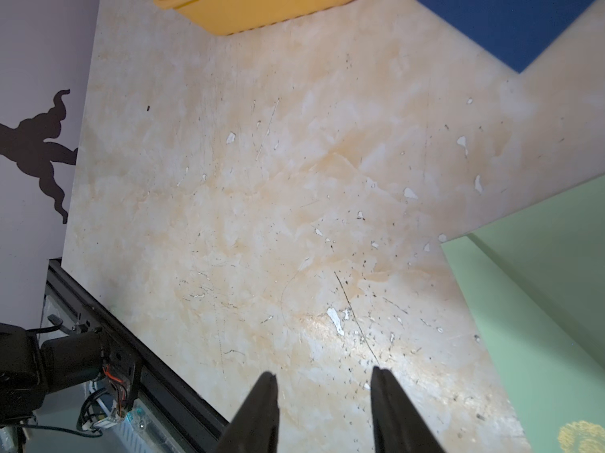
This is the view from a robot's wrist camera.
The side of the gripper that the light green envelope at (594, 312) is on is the right.
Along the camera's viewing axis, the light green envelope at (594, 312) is 0.136 m out.
